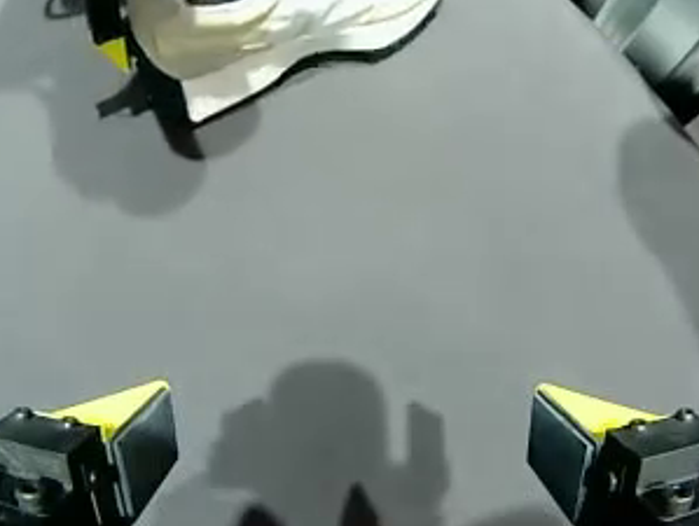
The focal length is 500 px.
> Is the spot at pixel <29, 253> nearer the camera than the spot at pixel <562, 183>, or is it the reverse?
spot at pixel <29, 253>
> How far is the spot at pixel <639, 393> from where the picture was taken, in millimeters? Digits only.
311
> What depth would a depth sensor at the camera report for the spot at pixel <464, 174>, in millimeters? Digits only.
354
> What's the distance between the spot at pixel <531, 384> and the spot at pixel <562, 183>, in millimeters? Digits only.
162
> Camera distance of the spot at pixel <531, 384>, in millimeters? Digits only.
306
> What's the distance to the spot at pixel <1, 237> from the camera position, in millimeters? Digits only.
291
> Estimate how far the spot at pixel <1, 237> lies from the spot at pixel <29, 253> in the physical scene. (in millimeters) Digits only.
30
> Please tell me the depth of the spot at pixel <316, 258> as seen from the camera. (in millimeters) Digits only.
318
